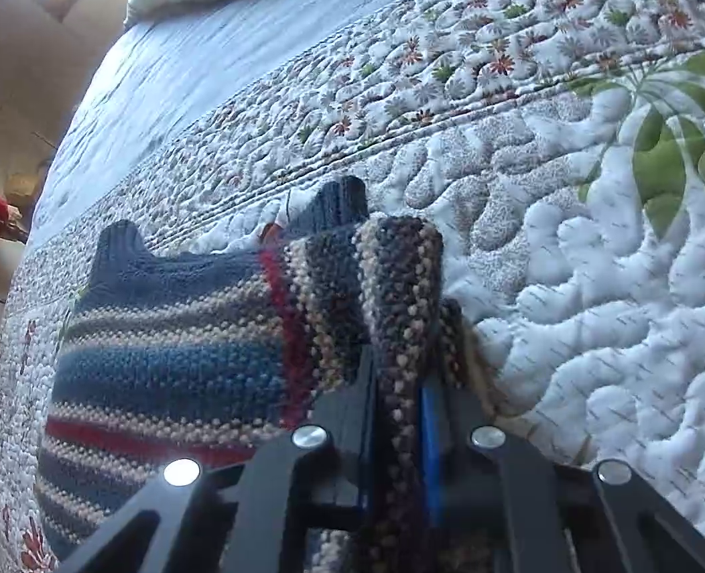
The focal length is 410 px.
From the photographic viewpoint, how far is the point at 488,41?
19.0 centimetres

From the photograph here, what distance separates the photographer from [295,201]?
9.53 inches

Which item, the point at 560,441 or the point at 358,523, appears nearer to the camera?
the point at 358,523

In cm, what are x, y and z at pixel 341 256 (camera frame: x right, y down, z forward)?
(-0.4, -1.0, 13.2)

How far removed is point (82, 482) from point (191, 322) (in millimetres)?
96

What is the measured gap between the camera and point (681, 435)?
9.0 cm

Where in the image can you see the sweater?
(174, 350)

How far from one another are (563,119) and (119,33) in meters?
2.269

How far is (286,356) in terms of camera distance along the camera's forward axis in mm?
125

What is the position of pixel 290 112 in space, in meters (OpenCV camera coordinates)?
(-0.048, -0.128, 0.285)

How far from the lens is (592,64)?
0.147 metres

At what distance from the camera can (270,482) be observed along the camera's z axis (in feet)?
0.216

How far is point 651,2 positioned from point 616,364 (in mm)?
186

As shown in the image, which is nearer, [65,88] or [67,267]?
[67,267]

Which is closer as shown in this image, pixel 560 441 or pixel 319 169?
pixel 560 441

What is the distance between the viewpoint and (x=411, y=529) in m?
0.089

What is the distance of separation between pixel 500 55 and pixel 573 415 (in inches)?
6.97

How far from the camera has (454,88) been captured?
0.194 meters
